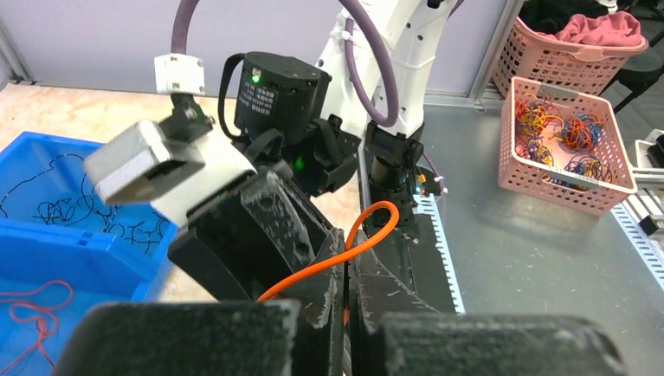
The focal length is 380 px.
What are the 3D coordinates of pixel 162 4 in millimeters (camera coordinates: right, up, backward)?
(-331, 358, -740)

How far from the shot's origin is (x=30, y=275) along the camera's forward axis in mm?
482

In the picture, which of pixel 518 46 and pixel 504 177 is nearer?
pixel 504 177

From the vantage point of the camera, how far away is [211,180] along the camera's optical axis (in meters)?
0.21

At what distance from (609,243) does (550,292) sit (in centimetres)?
17.7

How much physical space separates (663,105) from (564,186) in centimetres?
265.4

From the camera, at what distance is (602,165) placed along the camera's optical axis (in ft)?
2.19

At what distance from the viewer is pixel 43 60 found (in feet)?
2.69

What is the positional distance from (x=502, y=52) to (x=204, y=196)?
0.89 metres

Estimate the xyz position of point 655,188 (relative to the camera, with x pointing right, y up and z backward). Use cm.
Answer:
(65.6, -0.1, -72.3)

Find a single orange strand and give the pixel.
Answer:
(374, 227)

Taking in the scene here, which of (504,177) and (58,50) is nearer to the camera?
(504,177)

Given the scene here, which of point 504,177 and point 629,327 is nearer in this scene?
point 629,327

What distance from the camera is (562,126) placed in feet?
2.52

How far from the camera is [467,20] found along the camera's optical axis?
2.505 feet

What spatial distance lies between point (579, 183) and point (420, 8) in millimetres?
423

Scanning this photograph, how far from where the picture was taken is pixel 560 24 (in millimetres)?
810

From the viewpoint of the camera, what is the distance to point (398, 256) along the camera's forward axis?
22.48 inches
